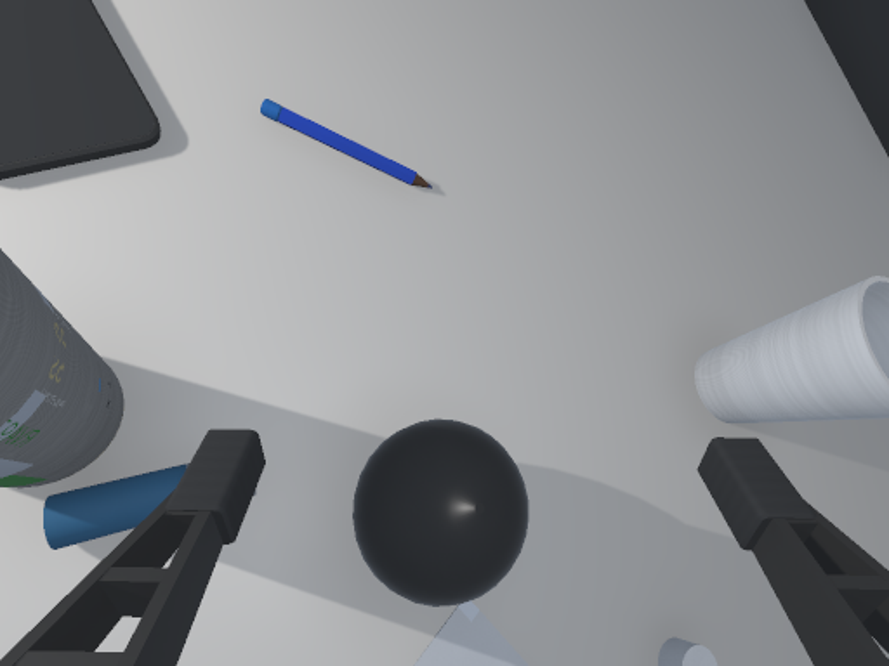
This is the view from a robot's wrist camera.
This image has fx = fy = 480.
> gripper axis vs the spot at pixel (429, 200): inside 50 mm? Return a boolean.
true
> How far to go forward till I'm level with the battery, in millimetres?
40 mm
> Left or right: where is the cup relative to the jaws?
right
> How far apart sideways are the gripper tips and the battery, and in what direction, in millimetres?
123 mm left
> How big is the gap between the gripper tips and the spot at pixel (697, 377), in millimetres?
275 mm
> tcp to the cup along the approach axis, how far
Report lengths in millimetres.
133 mm
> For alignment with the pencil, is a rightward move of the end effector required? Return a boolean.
false
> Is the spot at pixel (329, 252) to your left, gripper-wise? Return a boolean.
true
